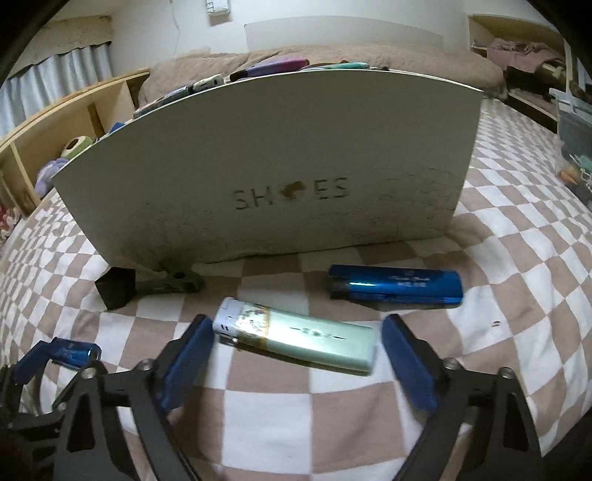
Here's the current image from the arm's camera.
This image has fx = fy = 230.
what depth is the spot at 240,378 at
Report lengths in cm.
Approximately 9.3 cm.

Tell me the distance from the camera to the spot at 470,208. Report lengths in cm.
16.0 cm.

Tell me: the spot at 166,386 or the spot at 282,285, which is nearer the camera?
The spot at 166,386, I think.

